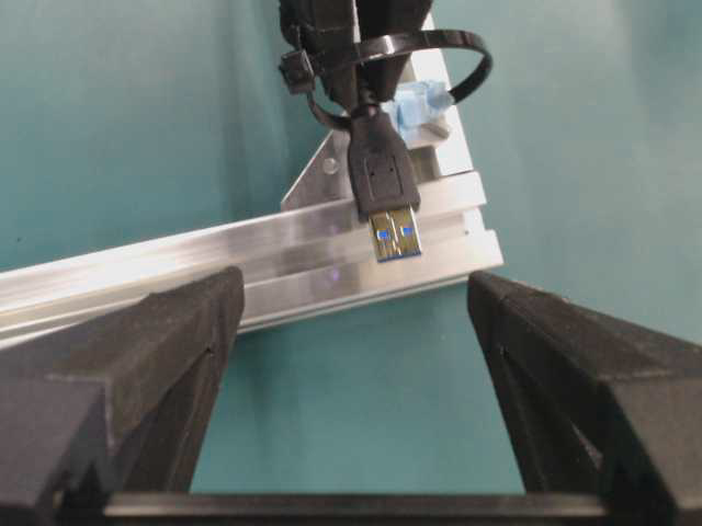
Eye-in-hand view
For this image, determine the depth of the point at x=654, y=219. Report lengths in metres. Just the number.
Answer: 0.240
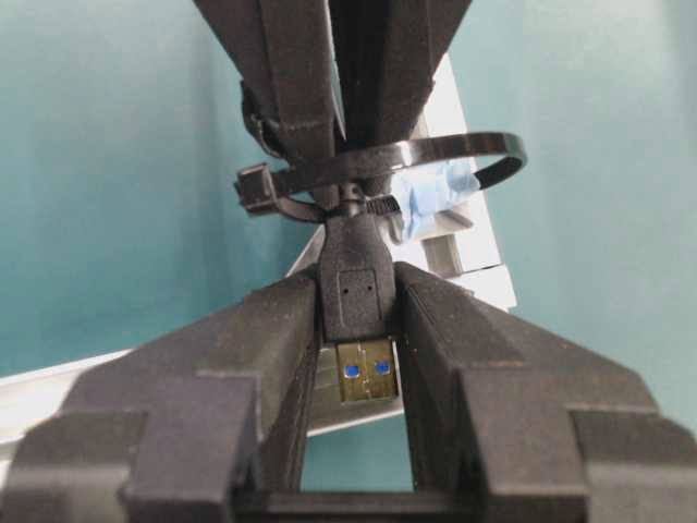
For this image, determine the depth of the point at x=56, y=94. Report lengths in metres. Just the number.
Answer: 0.197
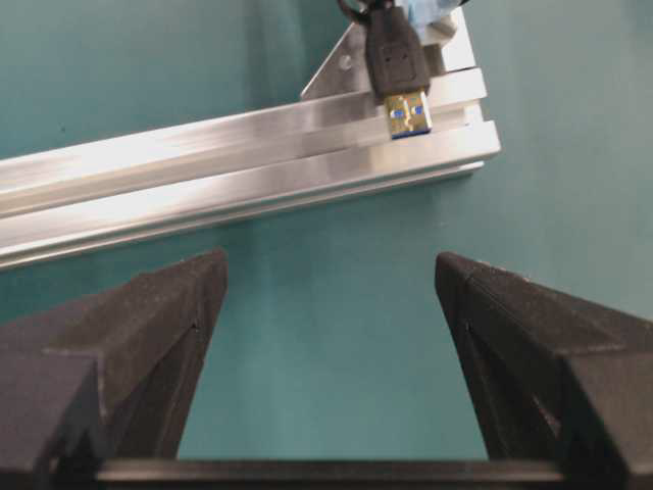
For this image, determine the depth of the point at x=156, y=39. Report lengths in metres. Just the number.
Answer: 0.240
